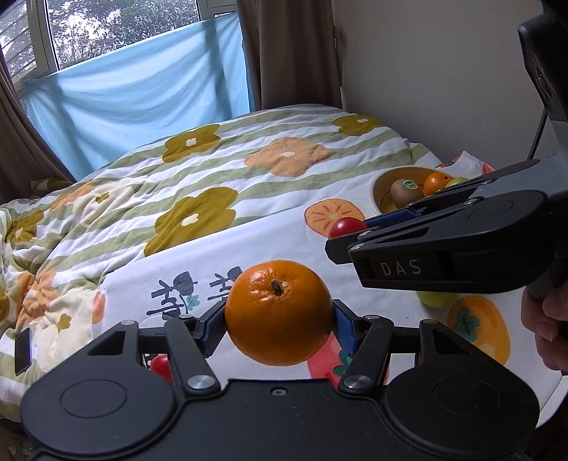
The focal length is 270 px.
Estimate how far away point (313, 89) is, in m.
1.35
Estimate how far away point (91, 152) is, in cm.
118.0
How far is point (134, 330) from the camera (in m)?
0.09
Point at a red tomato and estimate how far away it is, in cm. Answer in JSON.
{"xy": [158, 365], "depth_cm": 20.8}
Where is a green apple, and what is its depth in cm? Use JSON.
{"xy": [436, 300], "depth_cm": 22.5}
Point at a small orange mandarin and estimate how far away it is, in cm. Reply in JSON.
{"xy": [279, 311], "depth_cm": 11.5}
